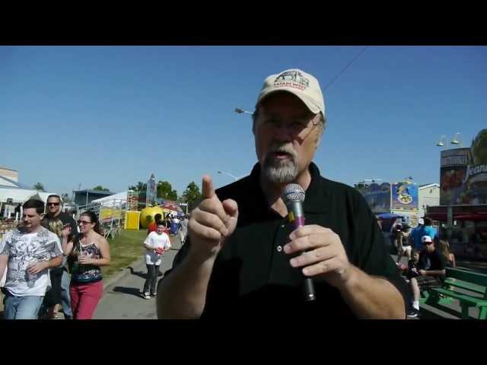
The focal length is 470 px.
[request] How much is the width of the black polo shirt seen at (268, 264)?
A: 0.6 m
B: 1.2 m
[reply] A
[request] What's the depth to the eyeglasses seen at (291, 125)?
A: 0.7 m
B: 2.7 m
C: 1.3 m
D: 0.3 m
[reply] C
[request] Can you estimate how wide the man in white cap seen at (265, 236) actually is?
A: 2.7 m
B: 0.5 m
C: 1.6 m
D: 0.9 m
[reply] B
